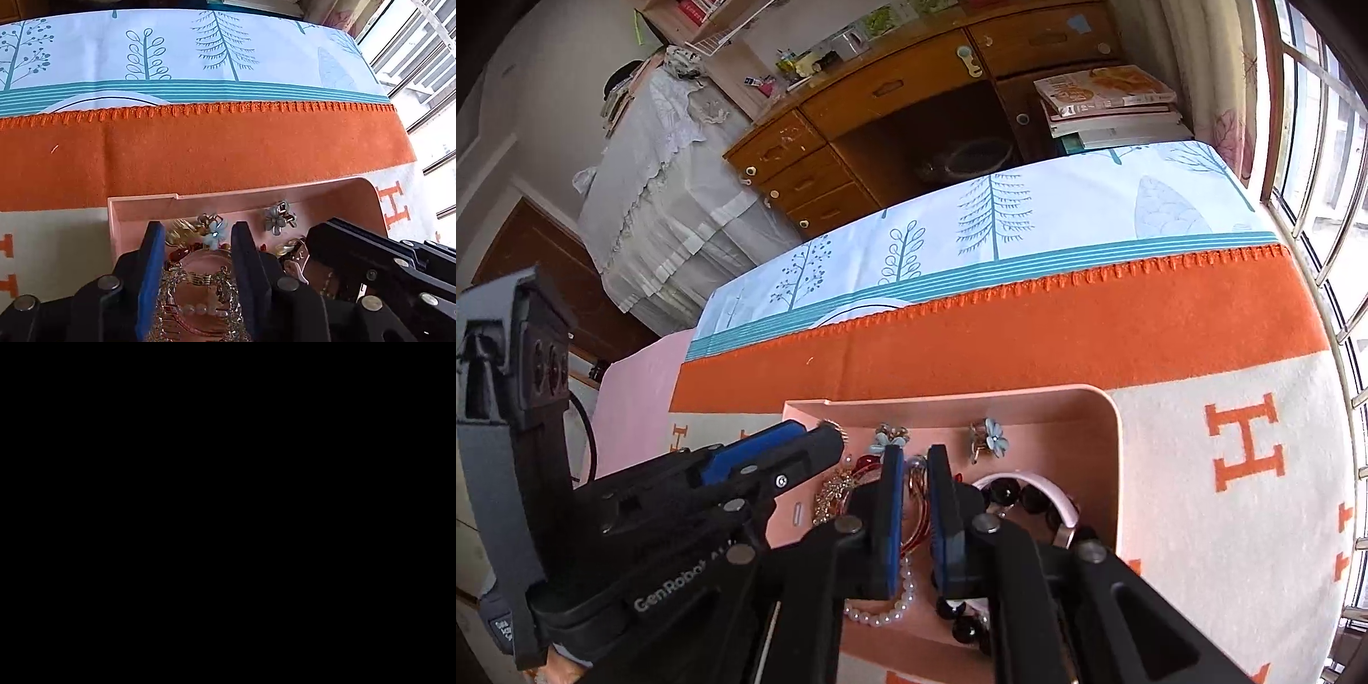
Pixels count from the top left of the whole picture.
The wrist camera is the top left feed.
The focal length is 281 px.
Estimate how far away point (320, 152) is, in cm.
23.1
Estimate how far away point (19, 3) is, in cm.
74.2
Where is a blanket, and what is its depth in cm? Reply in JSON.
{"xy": [104, 166], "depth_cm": 19.0}
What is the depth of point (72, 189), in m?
0.179
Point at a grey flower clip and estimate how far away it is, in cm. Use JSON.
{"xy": [280, 216], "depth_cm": 18.2}
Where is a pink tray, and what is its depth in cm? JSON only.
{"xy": [373, 197], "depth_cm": 17.0}
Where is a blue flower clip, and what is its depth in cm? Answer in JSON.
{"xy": [216, 232], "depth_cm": 17.0}
